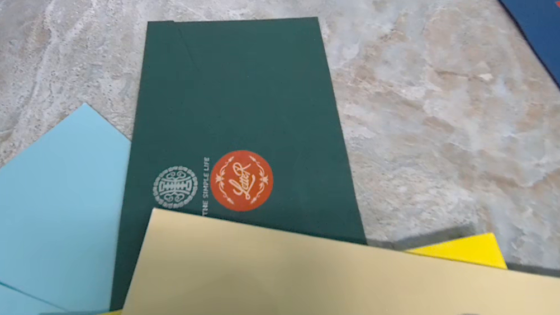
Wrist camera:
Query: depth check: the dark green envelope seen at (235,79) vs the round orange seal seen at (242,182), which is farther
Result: The dark green envelope
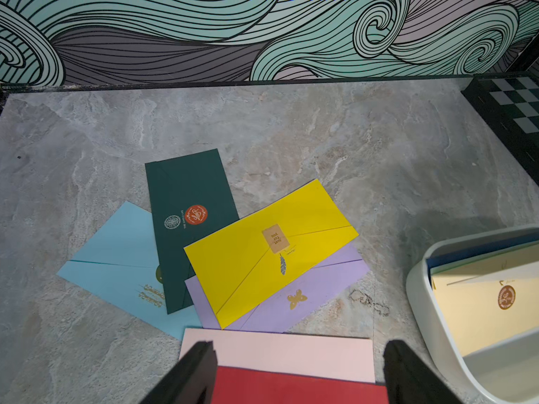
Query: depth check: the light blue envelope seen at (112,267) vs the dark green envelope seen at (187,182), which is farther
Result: The dark green envelope
